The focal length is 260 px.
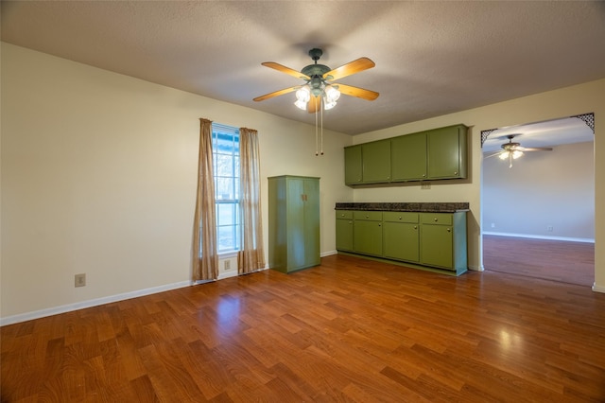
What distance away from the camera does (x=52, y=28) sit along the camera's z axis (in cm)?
220

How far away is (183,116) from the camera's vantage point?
3.45 metres

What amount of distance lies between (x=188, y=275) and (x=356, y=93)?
3.08 m

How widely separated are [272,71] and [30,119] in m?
2.43

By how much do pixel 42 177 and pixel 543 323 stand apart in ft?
16.3

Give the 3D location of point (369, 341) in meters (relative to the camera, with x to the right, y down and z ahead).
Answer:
(0.54, 1.13, 2.07)

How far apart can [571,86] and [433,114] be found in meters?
1.64

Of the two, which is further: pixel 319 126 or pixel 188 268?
pixel 319 126

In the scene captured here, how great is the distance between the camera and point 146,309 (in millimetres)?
2723

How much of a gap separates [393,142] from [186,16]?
3840mm

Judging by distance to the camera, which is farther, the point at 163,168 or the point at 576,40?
the point at 163,168

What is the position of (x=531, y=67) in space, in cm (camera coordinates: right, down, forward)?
(249, -145, 280)

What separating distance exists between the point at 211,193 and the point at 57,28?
2106mm

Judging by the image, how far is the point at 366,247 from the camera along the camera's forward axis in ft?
15.9

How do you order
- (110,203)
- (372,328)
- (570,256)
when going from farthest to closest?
(570,256) > (110,203) > (372,328)

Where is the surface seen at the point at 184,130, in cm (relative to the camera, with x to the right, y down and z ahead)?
(-158, -96, 346)

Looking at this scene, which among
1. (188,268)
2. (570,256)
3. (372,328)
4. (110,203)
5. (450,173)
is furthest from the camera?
(570,256)

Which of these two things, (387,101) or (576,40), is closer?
(576,40)

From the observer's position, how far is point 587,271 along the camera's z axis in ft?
12.9

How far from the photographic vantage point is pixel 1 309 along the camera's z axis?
2.37 meters

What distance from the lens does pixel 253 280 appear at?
3.69m

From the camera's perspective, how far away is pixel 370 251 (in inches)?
189

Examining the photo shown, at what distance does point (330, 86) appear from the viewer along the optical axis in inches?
96.6
